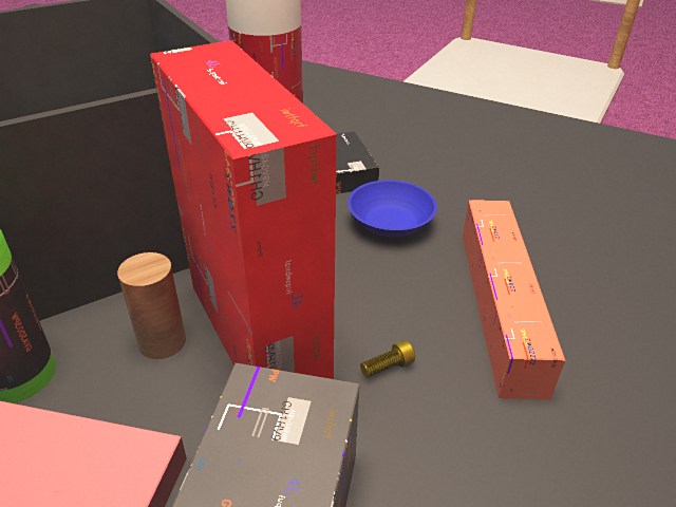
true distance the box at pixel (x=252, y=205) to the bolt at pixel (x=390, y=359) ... 19.2 cm.
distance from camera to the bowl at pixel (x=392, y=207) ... 62.6 cm.
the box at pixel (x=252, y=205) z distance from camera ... 31.7 cm.
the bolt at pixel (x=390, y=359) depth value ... 45.4 cm.
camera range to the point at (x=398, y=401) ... 43.9 cm.
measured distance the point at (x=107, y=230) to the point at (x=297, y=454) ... 26.7 cm.
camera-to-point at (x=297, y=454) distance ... 31.6 cm.
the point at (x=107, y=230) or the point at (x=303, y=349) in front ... The point at (x=303, y=349).
